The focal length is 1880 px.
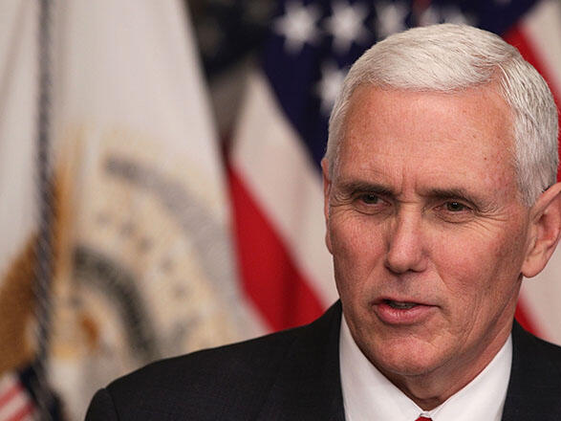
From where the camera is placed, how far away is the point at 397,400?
3376 millimetres

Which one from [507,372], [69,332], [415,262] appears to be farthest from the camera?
[69,332]

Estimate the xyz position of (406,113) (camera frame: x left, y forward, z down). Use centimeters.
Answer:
(-20, 305, -16)

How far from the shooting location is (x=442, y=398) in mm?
3398

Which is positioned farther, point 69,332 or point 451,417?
point 69,332

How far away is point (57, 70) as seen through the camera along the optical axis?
6.40 meters

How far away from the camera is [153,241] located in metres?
6.25

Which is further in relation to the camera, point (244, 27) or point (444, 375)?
point (244, 27)

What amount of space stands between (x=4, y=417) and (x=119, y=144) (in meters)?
1.03

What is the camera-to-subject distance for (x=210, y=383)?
11.8ft

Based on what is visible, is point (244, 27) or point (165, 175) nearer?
point (165, 175)

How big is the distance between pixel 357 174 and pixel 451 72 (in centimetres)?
23

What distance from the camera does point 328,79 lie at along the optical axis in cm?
677

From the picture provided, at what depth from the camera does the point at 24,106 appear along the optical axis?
6296mm

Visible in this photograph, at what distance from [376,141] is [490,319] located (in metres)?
0.43

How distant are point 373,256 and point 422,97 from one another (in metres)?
0.28

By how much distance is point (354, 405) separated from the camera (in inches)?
137

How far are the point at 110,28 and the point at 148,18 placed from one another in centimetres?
16

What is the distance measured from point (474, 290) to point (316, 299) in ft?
11.3

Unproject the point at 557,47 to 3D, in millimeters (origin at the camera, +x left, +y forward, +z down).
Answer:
(-990, 6715, -582)

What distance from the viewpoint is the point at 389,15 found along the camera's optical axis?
6.74m

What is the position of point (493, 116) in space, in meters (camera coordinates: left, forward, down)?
(-0.35, 3.10, -0.16)

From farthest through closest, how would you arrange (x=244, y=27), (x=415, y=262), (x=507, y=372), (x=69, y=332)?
(x=244, y=27)
(x=69, y=332)
(x=507, y=372)
(x=415, y=262)
